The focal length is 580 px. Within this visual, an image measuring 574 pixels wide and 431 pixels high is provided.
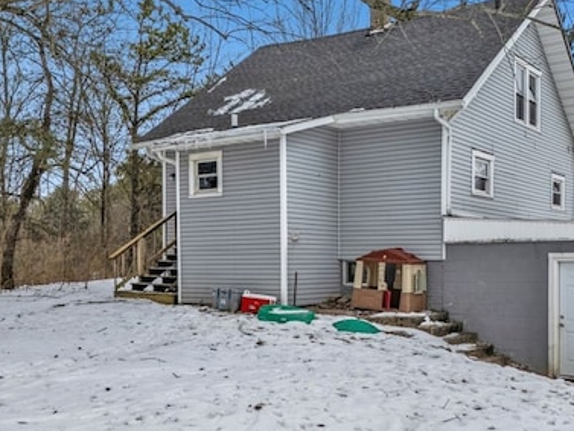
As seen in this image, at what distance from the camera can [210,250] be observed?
39.7 ft

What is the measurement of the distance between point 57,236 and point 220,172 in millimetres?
10009

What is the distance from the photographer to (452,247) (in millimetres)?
10490

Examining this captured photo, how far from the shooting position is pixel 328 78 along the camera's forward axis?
43.8 feet

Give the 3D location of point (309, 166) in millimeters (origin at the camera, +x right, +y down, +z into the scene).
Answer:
(468, -933, 11400)

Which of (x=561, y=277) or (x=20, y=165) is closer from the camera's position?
(x=561, y=277)

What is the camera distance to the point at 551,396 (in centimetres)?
600

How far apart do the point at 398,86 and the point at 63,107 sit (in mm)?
11066

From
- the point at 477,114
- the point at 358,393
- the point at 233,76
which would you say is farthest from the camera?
the point at 233,76

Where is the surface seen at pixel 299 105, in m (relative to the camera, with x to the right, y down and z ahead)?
(0.29, -2.28, 12.45)

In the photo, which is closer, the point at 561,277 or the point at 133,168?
the point at 561,277

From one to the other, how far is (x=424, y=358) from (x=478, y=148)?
570 cm

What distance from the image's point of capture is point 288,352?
24.3ft

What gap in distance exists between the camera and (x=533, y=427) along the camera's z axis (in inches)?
188

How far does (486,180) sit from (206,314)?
639 centimetres

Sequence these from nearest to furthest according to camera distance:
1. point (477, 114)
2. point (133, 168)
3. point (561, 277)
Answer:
point (561, 277), point (477, 114), point (133, 168)

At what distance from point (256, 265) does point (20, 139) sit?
9488 mm

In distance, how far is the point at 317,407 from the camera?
515 centimetres

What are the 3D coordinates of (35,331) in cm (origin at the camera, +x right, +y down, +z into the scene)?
(-385, 181, 923)

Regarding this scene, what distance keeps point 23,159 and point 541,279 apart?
14647 mm

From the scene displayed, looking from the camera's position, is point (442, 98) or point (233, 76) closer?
point (442, 98)

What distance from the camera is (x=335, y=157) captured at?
11988mm

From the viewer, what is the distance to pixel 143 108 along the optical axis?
19.3 meters
